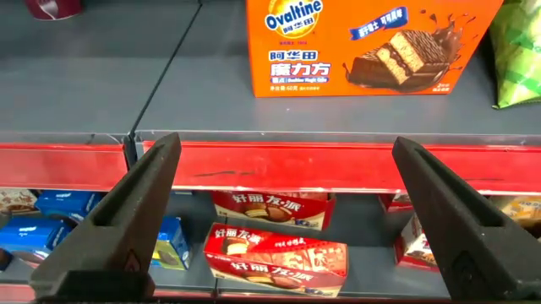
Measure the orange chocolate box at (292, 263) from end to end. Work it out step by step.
Real size ≈ 24.5 cm
Edges: (205, 249), (346, 272)
Apparent size = sqrt((346 - 205)^2 + (272 - 249)^2) = 143 px
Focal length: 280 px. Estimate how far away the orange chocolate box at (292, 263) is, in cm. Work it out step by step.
Distance = focal length * real size / apparent size = 280 * 24.5 / 143 = 48.0 cm
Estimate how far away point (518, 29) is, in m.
0.234
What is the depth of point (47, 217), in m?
0.520
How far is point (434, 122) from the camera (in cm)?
22.5
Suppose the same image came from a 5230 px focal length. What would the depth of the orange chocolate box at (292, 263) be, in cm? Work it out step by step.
Distance = focal length * real size / apparent size = 5230 * 24.5 / 143 = 896.0 cm
